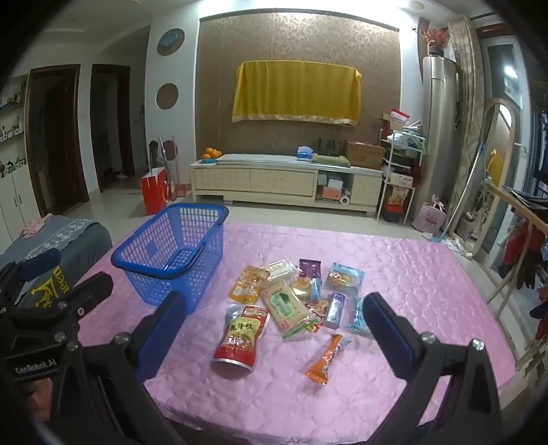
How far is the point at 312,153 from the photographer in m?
1.674

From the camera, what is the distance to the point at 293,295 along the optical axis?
38.9 cm

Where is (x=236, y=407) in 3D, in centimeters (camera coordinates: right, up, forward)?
(-5.4, -24.9, 21.7)

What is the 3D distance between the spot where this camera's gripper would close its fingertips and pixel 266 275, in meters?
0.315

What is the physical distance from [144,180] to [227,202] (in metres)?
0.788

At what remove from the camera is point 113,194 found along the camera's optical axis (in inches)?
85.83

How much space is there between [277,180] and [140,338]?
1.728 meters

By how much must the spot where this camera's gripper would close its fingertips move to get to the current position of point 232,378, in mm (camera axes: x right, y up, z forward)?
(-66, -187, 131)

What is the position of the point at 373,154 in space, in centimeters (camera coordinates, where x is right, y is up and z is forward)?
(84.7, 66.2, 156.4)

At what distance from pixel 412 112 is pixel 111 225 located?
3.058 metres

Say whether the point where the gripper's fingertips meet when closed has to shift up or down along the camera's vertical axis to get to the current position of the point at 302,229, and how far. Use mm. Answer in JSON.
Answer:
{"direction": "up", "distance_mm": 45}

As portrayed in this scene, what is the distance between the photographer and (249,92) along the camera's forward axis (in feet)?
5.208

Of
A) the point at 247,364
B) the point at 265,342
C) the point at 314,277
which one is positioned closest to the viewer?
the point at 247,364

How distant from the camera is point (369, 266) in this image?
0.508 m

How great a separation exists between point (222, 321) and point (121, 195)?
2.655 m

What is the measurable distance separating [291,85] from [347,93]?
51.2 centimetres

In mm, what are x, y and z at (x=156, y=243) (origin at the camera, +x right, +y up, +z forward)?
(-282, -28, 445)

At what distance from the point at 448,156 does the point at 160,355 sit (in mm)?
2145

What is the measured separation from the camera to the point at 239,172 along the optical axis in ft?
5.639

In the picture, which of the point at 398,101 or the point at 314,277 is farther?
the point at 398,101

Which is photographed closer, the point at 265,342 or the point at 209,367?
the point at 209,367

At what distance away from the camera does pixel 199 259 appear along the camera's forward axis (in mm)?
343

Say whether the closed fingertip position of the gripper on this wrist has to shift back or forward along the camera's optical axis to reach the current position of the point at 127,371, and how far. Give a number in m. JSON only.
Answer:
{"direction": "back", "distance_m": 0.083}

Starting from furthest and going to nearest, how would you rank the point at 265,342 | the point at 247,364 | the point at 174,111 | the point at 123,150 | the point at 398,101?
the point at 123,150 → the point at 174,111 → the point at 398,101 → the point at 265,342 → the point at 247,364

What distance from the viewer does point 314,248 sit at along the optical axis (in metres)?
0.574

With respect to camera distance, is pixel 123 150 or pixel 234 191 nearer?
pixel 234 191

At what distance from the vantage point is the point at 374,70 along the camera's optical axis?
4.480 ft
